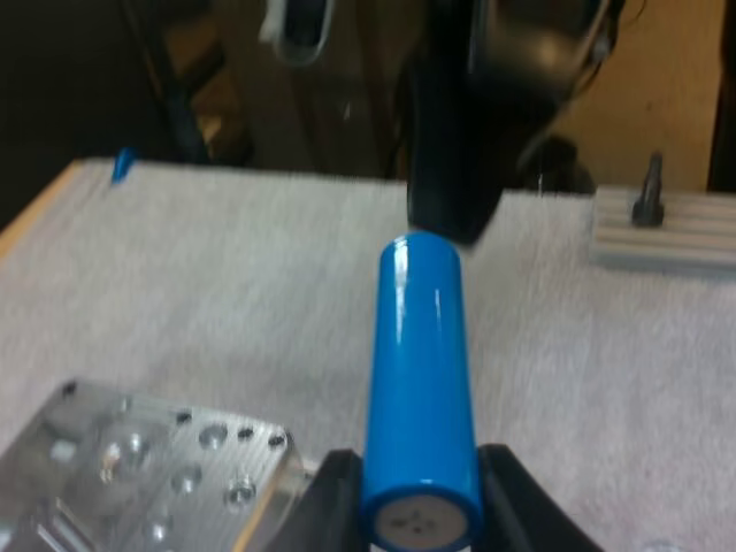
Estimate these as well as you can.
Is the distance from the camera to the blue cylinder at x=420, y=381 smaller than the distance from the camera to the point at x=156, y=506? Yes.
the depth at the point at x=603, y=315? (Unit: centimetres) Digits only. 52
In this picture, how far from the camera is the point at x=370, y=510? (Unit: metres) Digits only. 0.08
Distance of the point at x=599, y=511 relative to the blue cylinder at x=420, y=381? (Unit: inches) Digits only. 14
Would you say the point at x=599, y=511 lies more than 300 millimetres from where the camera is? Yes.
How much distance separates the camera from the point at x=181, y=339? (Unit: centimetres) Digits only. 56
